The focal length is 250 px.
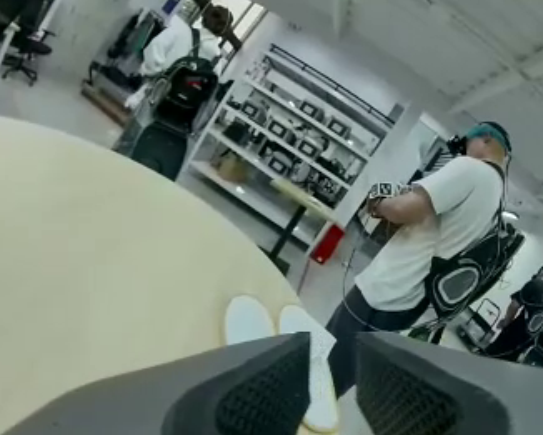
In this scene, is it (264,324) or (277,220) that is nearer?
(264,324)

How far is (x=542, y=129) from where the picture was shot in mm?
1725

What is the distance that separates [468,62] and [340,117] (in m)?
1.67

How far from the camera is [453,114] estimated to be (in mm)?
2748

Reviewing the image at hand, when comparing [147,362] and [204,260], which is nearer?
[147,362]

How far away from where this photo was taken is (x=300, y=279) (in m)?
2.50

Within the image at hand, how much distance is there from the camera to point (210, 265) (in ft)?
1.83

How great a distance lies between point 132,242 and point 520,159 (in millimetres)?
4526

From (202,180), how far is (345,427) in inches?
123.50

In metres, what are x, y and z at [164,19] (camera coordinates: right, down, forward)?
(-2.500, -4.115, 4.567)

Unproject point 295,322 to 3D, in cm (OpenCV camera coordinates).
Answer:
(4.3, 21.1, 48.9)

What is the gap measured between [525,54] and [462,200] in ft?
6.77

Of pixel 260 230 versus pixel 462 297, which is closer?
pixel 462 297

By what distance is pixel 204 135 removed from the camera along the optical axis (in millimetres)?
3273

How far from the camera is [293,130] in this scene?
311.5 cm

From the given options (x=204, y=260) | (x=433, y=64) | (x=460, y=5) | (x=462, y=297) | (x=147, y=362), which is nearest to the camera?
(x=147, y=362)

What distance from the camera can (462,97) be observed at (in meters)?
2.46

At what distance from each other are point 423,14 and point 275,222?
290.6 cm

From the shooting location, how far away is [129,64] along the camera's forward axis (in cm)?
447.3

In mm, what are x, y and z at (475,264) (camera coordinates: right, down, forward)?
(692, 171, 682)

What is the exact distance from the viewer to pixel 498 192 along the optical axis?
66.1 centimetres

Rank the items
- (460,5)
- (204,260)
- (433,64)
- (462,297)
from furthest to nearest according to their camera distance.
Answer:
(433,64) → (460,5) → (462,297) → (204,260)

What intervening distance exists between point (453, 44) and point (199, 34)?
8.011 feet
